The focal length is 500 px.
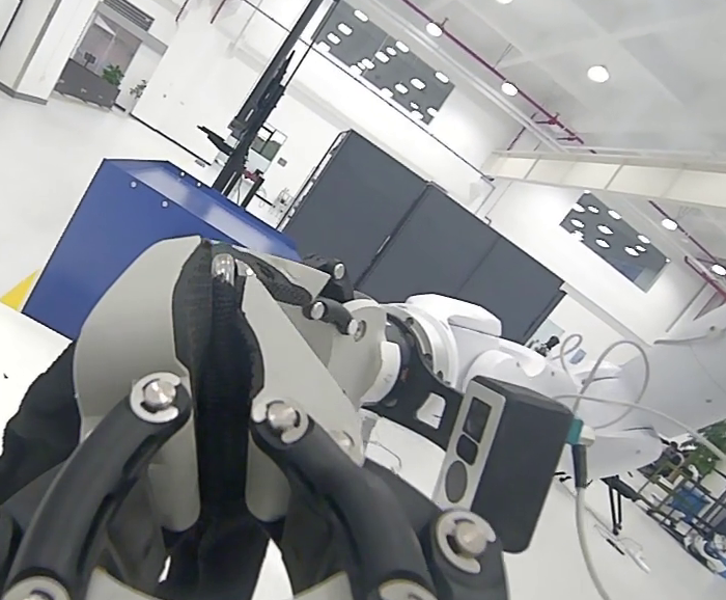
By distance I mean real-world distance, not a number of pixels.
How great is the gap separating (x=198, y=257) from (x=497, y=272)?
4769 mm

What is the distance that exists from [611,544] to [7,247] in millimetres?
4769

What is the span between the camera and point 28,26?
462.6 centimetres

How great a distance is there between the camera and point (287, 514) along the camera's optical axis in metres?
0.086

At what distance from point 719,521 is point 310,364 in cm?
753.8

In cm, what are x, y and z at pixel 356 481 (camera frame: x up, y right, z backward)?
(-2.8, -0.1, -8.0)

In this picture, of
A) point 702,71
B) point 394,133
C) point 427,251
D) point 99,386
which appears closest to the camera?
point 99,386

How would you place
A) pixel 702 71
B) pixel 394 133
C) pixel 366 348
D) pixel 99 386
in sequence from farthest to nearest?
pixel 394 133 → pixel 702 71 → pixel 366 348 → pixel 99 386

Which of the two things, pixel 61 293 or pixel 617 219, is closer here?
pixel 61 293

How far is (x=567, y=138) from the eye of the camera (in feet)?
25.736

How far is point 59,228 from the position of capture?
256.9 cm

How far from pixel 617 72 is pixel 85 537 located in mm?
7085

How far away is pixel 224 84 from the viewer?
22.920 ft

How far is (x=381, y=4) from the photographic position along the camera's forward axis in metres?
6.890

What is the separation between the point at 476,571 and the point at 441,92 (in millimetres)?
8269

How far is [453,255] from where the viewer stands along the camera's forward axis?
14.938 ft

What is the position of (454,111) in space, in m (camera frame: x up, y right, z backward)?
(2.776, 1.333, -7.800)

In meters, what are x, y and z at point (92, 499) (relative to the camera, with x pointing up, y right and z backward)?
(-0.029, -0.038, -0.065)

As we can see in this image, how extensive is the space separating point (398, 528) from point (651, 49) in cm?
660.8

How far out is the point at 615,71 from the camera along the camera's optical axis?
19.877ft

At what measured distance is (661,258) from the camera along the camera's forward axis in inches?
315.40

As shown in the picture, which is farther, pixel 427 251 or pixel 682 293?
pixel 682 293

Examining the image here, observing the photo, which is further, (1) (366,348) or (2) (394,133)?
(2) (394,133)
